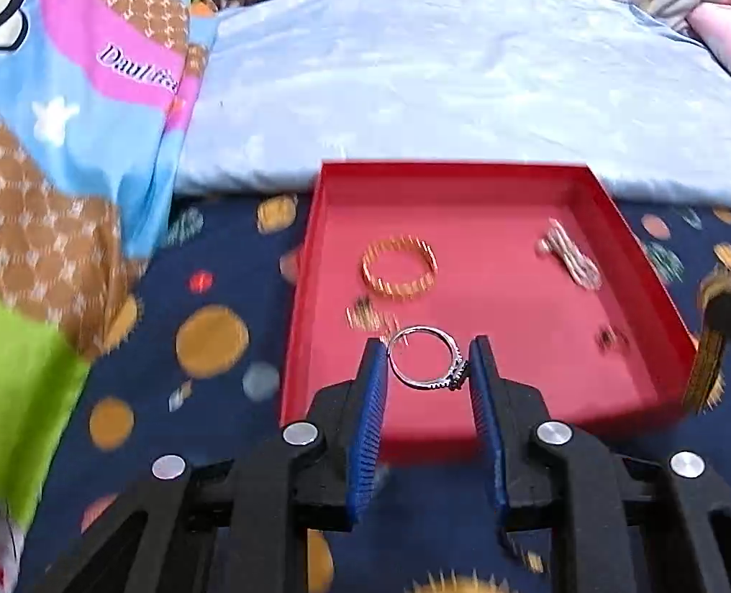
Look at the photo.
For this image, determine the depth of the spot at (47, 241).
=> approx. 29.1cm
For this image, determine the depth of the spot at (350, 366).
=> approx. 28.2cm
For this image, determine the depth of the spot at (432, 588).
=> approx. 18.7cm
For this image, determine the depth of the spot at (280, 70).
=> approx. 52.2cm
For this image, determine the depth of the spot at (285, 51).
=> approx. 58.1cm
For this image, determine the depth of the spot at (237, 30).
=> approx. 66.4cm
